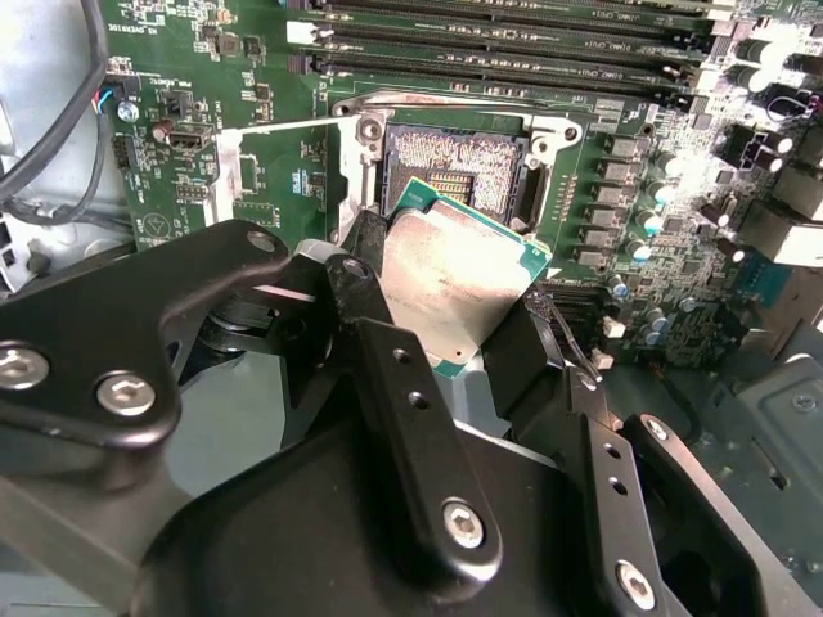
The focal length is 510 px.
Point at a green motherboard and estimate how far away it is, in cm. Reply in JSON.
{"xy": [250, 97], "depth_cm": 20.3}
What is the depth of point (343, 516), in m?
0.07
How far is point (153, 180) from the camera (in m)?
0.22
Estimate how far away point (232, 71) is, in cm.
19.8
